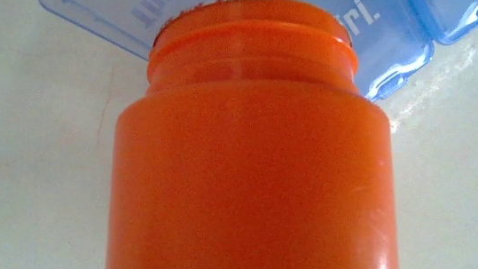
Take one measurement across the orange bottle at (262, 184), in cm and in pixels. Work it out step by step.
Real size ≈ 5.1 cm
Edges: (112, 184), (393, 184)
Size in the image = 393 − 112 = 281 px
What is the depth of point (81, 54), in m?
0.106
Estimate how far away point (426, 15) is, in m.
0.081
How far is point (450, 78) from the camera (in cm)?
11.0
